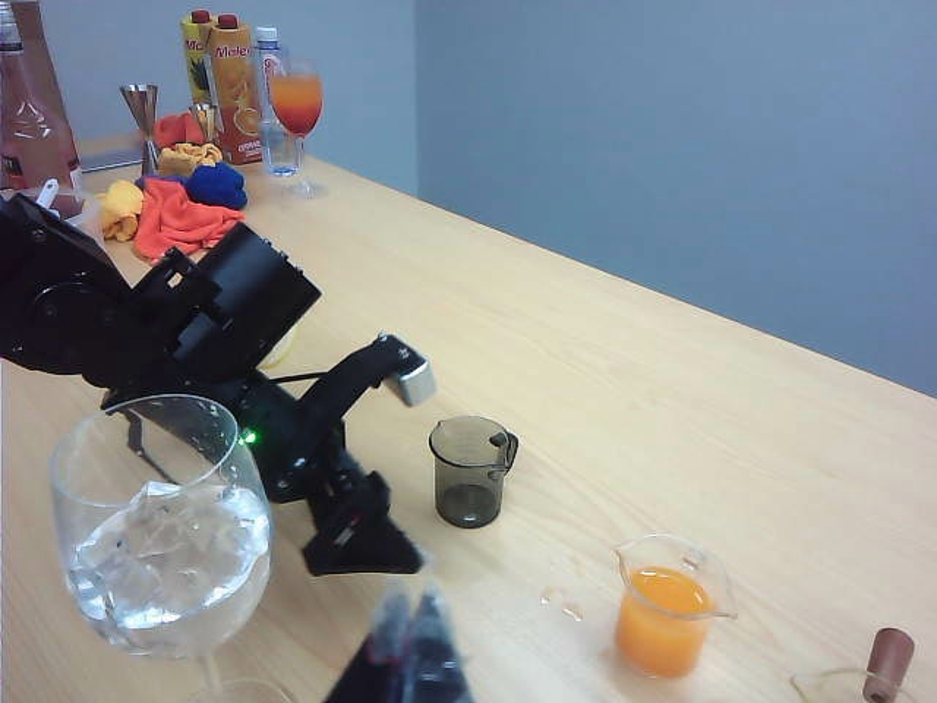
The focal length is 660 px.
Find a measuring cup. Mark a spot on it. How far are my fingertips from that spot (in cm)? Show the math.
Where the fingertips would meet: at (414, 608), depth ≈ 9.6 cm
Measuring cup: at (473, 450), depth ≈ 48.9 cm
Ahead = object depth − fingertip depth = 48.9 − 9.6 = 39.3 cm
Right of the fingertips ≈ 0.6 cm
Down from the fingertips ≈ 3.7 cm
Distance = √(ahead² + right² + down²) = √(39.3² + 0.6² + 3.7²) = 39.5 cm
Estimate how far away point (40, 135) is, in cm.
81.0
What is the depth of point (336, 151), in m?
2.221
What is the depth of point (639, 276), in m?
1.854
